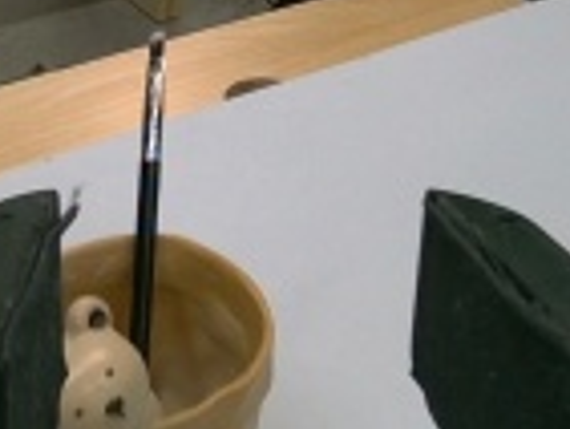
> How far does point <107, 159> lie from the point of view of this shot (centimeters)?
40.4cm
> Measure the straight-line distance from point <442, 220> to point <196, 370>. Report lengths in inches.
7.0in
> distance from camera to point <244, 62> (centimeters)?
52.7cm
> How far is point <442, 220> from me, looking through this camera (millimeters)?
100mm
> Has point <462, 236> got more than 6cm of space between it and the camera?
yes
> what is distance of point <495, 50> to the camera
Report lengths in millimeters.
539mm
